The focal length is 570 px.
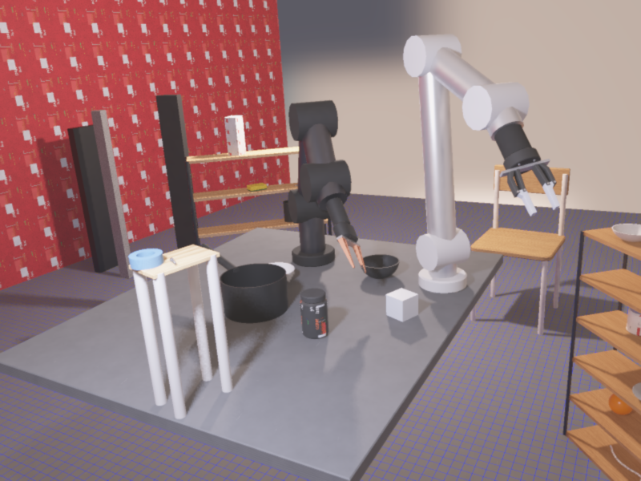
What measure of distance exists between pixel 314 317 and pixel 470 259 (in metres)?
0.661

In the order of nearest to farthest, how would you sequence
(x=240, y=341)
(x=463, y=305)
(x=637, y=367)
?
(x=240, y=341)
(x=463, y=305)
(x=637, y=367)

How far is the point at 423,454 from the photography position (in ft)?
7.448

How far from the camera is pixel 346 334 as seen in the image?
4.311 ft

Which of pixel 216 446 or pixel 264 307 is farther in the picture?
pixel 264 307

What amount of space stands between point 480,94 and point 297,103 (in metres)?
0.521

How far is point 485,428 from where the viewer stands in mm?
2404

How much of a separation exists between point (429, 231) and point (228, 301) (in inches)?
21.69

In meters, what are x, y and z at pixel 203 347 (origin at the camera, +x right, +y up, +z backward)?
(-0.234, -0.213, -1.135)

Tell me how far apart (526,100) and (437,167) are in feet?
0.899

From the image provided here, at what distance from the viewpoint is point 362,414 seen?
1020 millimetres

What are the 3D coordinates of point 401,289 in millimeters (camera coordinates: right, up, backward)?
(199, -122, -1405)

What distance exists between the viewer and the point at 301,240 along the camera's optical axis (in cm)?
176.2

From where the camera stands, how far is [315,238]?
5.723 ft

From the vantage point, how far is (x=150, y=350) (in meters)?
1.048

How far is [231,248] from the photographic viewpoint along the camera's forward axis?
1959mm

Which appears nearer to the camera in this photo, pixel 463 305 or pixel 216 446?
pixel 216 446

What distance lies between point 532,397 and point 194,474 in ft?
4.983

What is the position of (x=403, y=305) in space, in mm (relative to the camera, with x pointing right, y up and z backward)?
(196, -155, -1348)

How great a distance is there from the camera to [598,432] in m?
2.317

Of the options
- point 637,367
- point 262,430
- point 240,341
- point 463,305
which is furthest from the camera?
point 637,367

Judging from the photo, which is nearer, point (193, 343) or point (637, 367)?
point (193, 343)

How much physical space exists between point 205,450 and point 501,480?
46.48 inches
